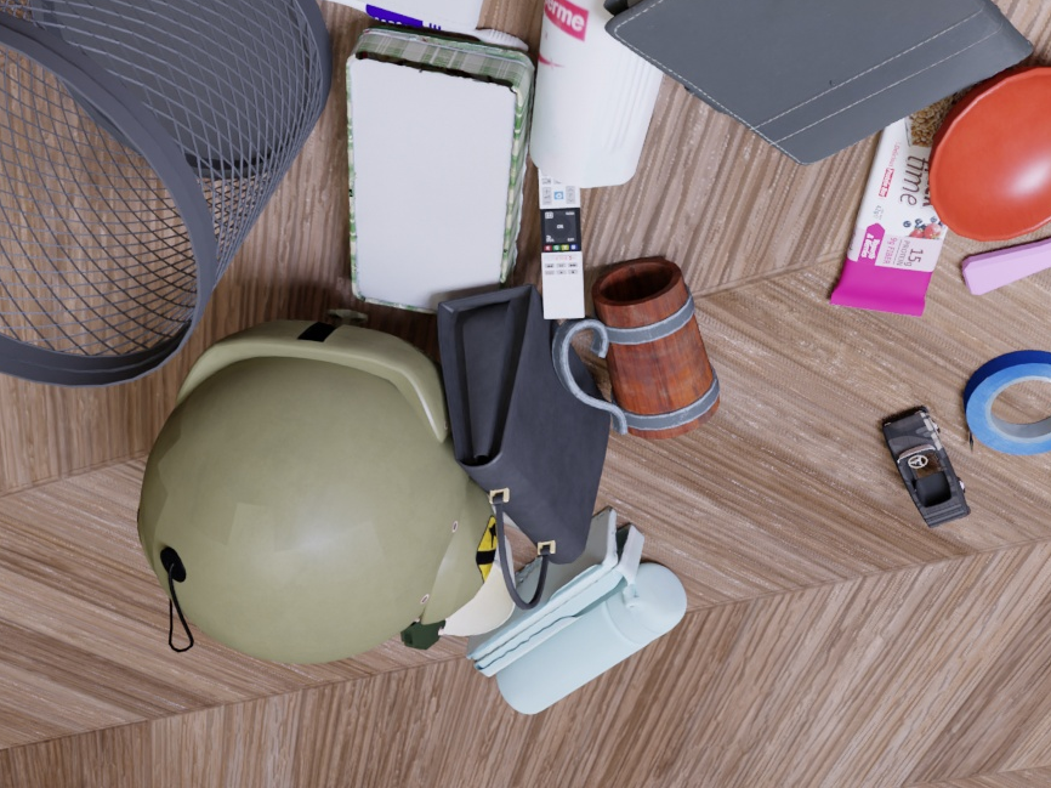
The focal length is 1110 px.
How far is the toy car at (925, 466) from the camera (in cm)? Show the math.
Edge pixels: (900, 412), (951, 521)
Actual size across the view ≈ 9.4 cm
Apparent size = sqrt((951 - 900)^2 + (521 - 412)^2) = 120 px
Distance = focal length * actual size / apparent size = 1110 * 9.4 / 120 = 87.0 cm
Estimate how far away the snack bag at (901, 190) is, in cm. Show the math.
Edge pixels: (942, 99), (877, 311)
Actual size across the view ≈ 15.1 cm
Apparent size = sqrt((942 - 877)^2 + (311 - 99)^2) = 222 px
Distance = focal length * actual size / apparent size = 1110 * 15.1 / 222 = 75.5 cm
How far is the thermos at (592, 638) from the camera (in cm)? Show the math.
Edge pixels: (509, 705), (679, 578)
Actual size across the view ≈ 19.7 cm
Apparent size = sqrt((679 - 509)^2 + (705 - 578)^2) = 212 px
Distance = focal length * actual size / apparent size = 1110 * 19.7 / 212 = 103.1 cm
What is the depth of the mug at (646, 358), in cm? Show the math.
Edge pixels: (613, 265), (666, 438)
Actual size across the view ≈ 13.1 cm
Apparent size = sqrt((666 - 613)^2 + (438 - 265)^2) = 181 px
Distance = focal length * actual size / apparent size = 1110 * 13.1 / 181 = 80.3 cm
